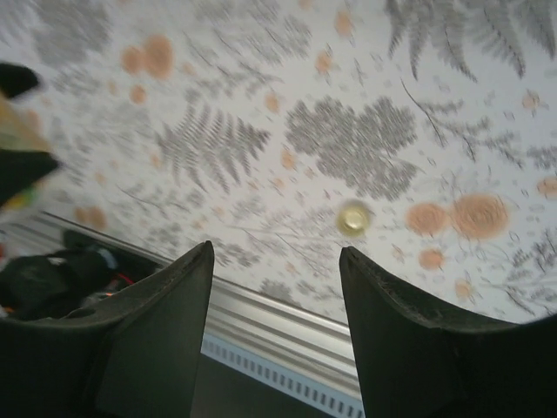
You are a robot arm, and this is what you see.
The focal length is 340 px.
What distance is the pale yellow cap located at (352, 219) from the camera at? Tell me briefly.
Roughly 33.4 cm.

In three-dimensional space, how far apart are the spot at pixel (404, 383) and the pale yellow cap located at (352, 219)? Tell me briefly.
approx 26.7 cm

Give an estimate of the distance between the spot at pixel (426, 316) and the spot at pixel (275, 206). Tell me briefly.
About 30.0 cm.

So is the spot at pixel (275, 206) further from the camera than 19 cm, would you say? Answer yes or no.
yes

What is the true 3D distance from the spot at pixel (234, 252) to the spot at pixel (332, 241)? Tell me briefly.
The distance is about 12.7 cm.

